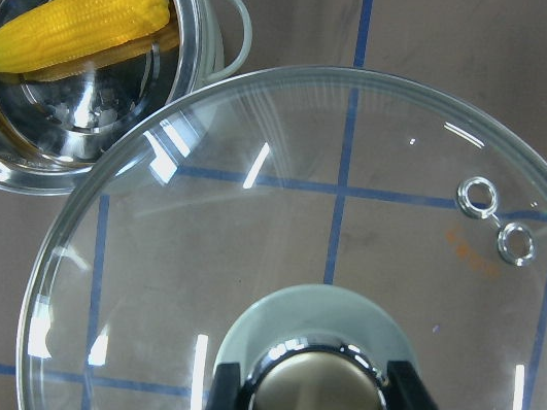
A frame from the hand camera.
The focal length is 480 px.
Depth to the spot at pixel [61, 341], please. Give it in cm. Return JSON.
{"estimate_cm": 20.5}
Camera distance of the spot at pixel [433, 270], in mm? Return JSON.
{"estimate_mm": 474}
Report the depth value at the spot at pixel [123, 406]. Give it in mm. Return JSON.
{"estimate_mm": 226}
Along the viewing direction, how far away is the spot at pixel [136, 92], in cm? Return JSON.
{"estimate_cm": 44.3}
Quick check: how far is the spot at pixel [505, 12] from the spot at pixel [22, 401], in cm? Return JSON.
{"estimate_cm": 51.1}
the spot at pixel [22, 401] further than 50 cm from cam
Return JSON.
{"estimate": false}
